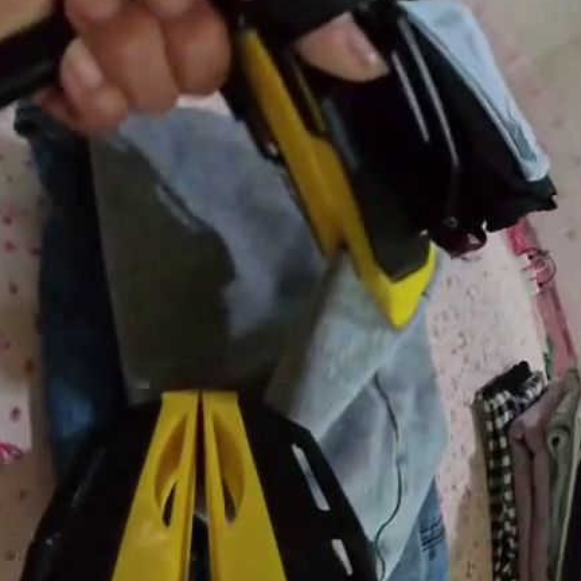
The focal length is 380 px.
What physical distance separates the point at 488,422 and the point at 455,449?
0.108 metres

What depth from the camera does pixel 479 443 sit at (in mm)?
573

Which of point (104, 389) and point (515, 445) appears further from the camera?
point (515, 445)

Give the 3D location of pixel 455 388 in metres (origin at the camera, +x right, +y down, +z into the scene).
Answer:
(0.263, 0.135, 0.563)

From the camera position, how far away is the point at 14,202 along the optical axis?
0.764ft

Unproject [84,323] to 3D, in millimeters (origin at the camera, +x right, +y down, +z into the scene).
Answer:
(-125, 15, 207)

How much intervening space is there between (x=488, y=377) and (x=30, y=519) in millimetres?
754

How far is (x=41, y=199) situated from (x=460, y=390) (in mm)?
606

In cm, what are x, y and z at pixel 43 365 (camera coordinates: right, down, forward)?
(-14.8, 3.9, 19.1)

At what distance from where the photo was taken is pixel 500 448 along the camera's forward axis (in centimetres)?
55.1

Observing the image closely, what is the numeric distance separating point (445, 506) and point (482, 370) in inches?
11.64

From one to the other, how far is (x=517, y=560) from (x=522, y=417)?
0.825ft

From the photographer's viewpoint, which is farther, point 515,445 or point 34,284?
point 515,445

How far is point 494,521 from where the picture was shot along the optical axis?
1.758ft

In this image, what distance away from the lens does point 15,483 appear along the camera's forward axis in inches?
6.26

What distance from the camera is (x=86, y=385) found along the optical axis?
7.59 inches

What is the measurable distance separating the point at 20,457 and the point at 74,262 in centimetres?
13.0

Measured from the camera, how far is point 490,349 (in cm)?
73.6

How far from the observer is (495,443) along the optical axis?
560mm

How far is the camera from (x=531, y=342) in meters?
1.037
